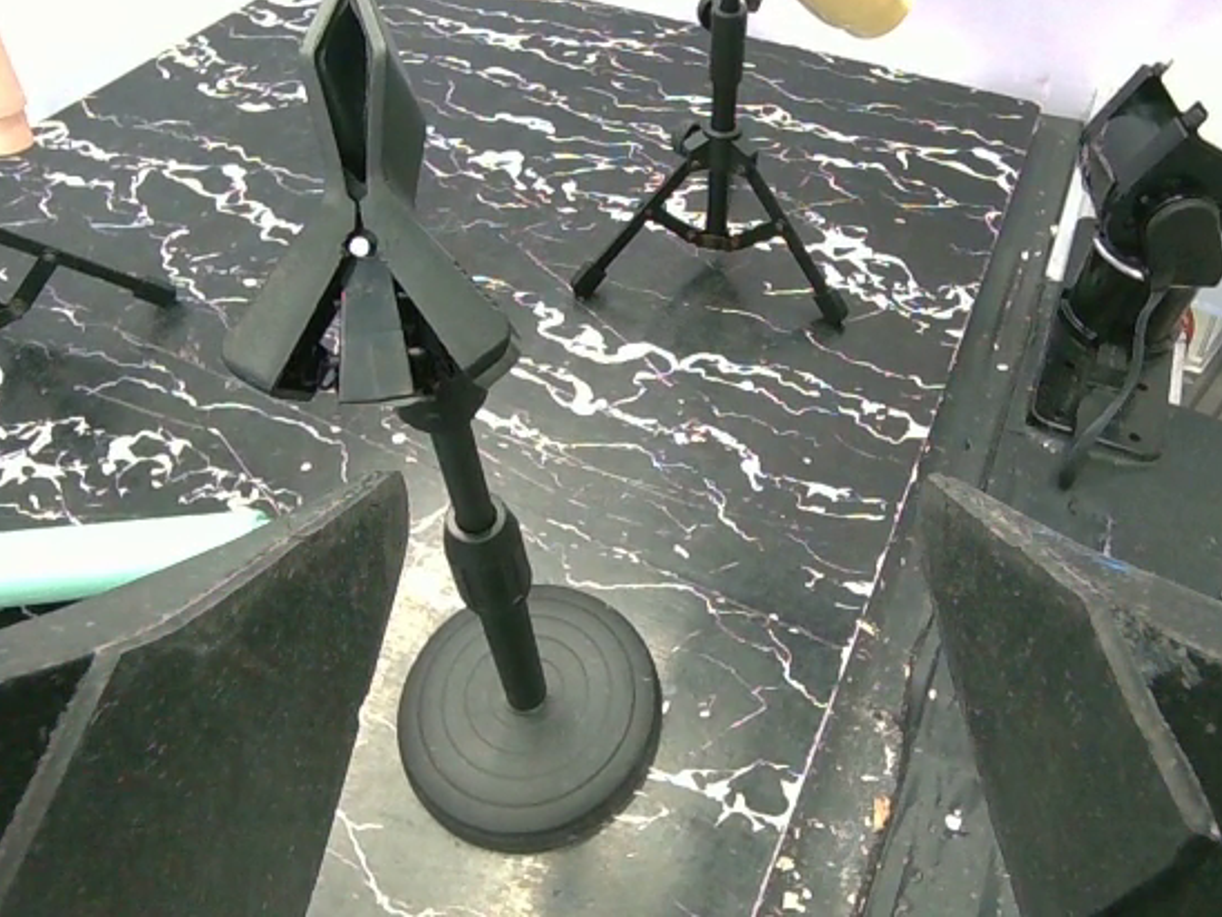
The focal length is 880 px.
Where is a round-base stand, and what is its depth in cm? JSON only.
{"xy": [513, 782], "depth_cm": 34.0}
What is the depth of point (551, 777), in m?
0.342
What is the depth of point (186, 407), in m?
0.483
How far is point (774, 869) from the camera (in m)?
0.334
